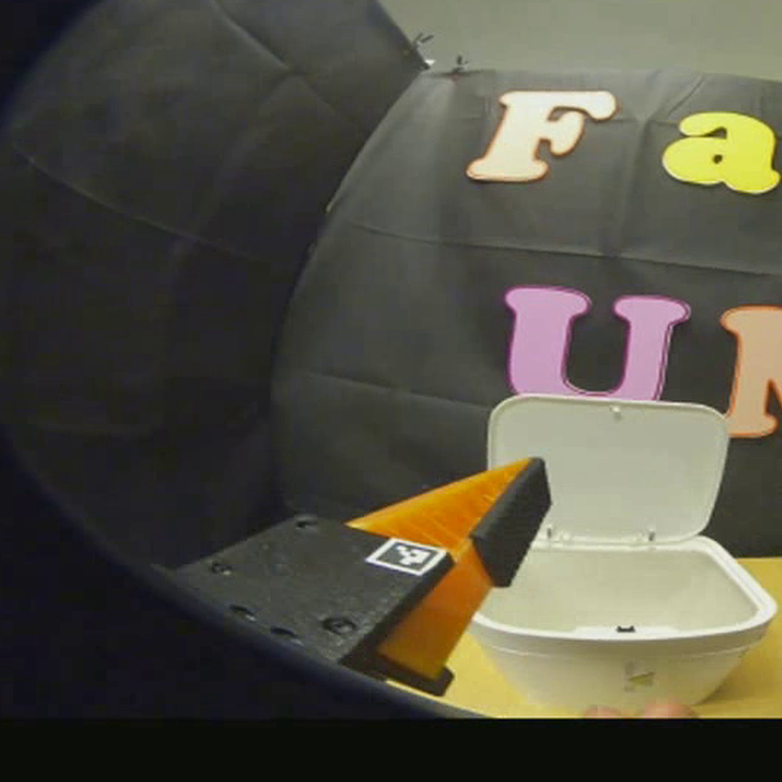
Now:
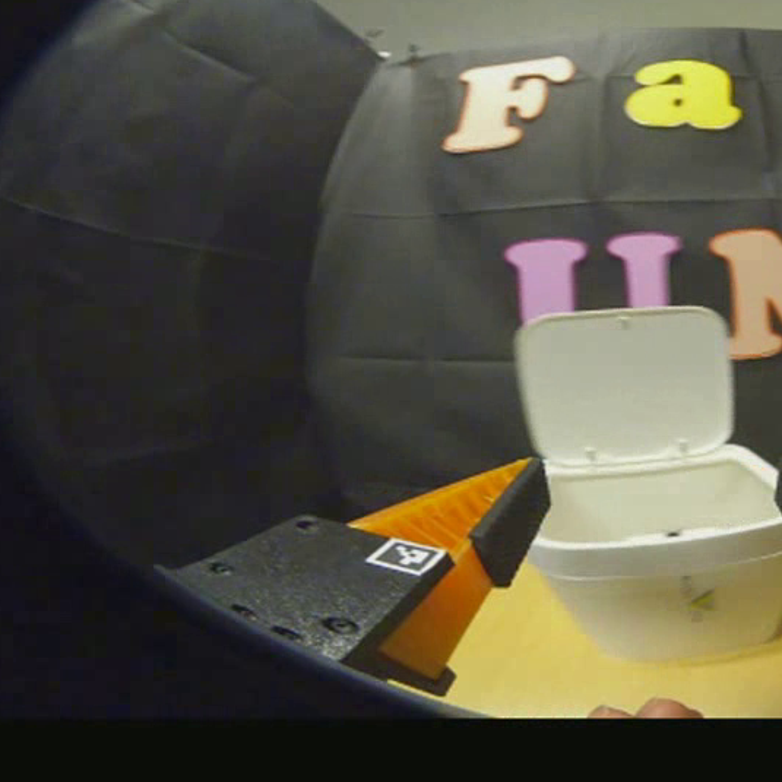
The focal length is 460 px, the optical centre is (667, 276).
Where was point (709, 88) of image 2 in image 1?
[753, 147]
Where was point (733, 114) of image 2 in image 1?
[771, 179]
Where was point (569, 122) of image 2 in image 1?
[601, 164]
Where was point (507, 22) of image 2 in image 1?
[561, 46]
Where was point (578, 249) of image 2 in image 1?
[581, 303]
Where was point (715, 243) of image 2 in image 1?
[727, 316]
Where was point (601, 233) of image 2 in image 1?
[610, 290]
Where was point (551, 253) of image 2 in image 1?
[553, 303]
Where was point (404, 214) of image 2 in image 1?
[410, 232]
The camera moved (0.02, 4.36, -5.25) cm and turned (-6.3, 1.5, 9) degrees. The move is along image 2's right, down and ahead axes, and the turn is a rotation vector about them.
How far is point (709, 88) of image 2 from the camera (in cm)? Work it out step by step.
Match in image 1: (753, 147)
Lens distortion: too large to triangulate
Depth ≈ 92.6 cm
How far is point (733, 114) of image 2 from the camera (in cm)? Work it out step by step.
Match in image 1: (771, 179)
Lens distortion: too large to triangulate
Depth ≈ 90.2 cm
